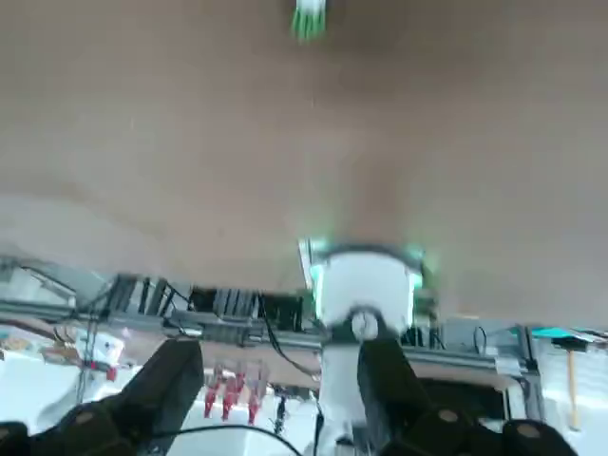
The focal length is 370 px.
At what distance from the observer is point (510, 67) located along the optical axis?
0.930 feet

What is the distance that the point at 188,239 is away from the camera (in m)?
0.637

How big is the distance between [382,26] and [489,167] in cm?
19.8

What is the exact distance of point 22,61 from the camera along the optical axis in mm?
340

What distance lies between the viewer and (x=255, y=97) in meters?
0.343

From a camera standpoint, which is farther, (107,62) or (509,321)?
(509,321)

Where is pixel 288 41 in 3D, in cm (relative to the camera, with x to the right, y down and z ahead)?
(-1.5, -15.1, 28.9)

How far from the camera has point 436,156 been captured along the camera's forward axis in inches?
15.00

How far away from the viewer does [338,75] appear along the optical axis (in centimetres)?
31.0

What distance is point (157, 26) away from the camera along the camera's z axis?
291 millimetres

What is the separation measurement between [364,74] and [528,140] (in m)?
0.173

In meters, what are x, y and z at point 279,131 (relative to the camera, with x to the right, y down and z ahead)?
(-0.028, -0.104, 0.379)

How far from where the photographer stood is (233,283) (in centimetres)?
80.0

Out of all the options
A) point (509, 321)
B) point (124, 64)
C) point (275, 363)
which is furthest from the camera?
point (275, 363)

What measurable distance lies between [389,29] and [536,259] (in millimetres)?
435

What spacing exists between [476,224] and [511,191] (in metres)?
0.077

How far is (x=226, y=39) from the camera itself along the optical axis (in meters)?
0.294

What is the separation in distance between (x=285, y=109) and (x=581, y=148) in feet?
0.932

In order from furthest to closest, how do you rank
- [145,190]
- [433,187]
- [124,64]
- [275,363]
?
[275,363], [145,190], [433,187], [124,64]

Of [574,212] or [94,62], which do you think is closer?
[94,62]

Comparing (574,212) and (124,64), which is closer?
(124,64)

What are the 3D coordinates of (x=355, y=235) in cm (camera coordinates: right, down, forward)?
(7.2, 0.5, 54.6)

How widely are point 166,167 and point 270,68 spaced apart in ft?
0.699
